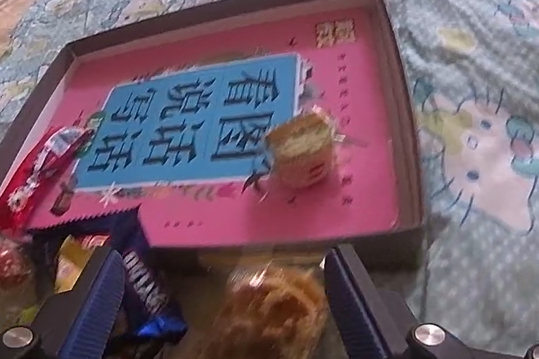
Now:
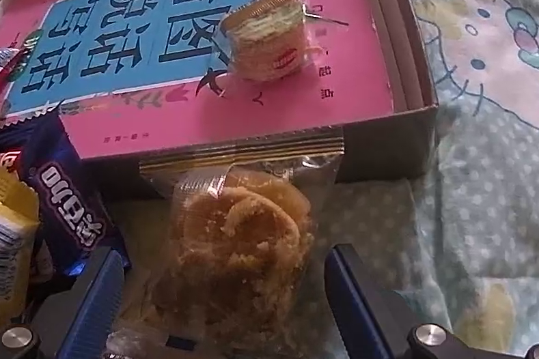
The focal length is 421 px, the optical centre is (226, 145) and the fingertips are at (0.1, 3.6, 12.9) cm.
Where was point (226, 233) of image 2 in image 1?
[262, 312]
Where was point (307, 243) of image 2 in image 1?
[321, 320]
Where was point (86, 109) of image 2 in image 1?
[148, 195]
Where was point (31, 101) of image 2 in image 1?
[97, 180]
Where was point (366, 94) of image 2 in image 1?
[377, 205]
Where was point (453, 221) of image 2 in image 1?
[433, 308]
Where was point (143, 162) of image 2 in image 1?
[202, 253]
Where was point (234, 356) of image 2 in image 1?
out of view
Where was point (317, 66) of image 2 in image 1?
[341, 176]
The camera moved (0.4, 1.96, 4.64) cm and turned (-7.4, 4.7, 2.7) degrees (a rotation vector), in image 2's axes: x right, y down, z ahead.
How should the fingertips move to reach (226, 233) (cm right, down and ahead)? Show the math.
Same point in image 1: (262, 312)
Lens distortion: too large to triangulate
Depth by eye: about 11.6 cm
Right of the camera = (x - centre x) * depth / focal length = (226 - 226) * 11.6 / 421 = 0.0 cm
Down from the camera = (y - centre y) * depth / focal length = (233 - 145) * 11.6 / 421 = 2.4 cm
From the fingertips = (right, down, depth) - fingertips = (0.0, 2.4, 11.6) - (0.1, 3.6, 12.9) = (-0.1, -1.2, -1.3) cm
Would the fingertips close on that exact spot? maybe
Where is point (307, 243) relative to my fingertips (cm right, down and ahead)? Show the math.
Same point in image 1: (321, 320)
Lens distortion: too large to triangulate
Depth by eye: about 11.7 cm
Right of the camera = (x - centre x) * depth / focal length = (307 - 226) * 11.7 / 421 = 2.3 cm
Down from the camera = (y - centre y) * depth / focal length = (243 - 145) * 11.7 / 421 = 2.7 cm
From the fingertips = (right, down, depth) - fingertips = (2.3, 2.7, 11.7) - (0.1, 3.6, 12.9) = (2.2, -0.9, -1.2) cm
Would the fingertips close on that exact spot? maybe
